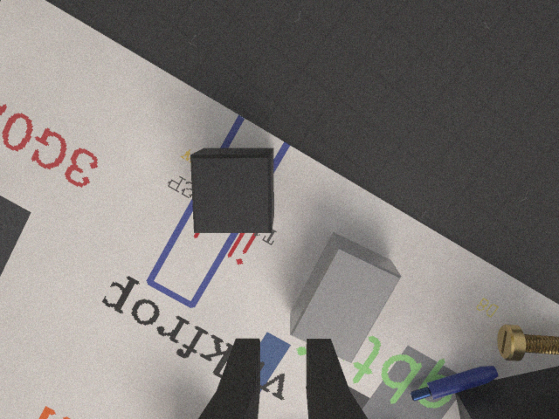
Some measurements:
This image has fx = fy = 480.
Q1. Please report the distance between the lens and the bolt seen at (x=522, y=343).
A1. about 25.2 cm

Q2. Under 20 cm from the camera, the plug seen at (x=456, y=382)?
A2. no

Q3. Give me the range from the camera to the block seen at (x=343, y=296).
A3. about 23.9 cm

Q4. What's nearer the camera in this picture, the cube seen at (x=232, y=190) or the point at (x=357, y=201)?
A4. the cube seen at (x=232, y=190)

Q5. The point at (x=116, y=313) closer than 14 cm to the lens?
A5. no

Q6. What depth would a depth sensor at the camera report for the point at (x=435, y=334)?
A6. about 27.2 cm

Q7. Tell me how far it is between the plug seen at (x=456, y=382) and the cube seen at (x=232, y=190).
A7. about 16.6 cm

